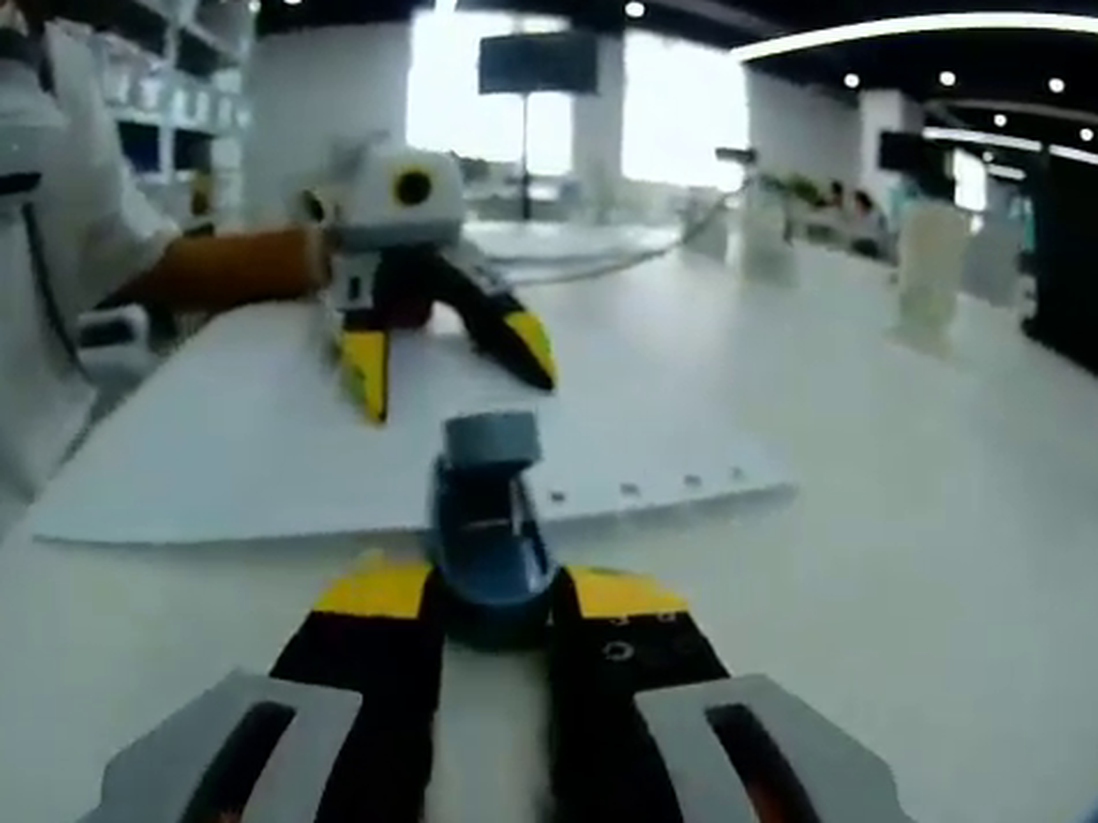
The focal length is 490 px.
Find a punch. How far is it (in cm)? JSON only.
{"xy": [492, 542], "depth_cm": 11.8}
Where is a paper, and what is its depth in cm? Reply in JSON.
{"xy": [321, 459], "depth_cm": 18.8}
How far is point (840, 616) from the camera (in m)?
0.101
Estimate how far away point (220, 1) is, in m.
2.668
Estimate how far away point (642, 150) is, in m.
4.717
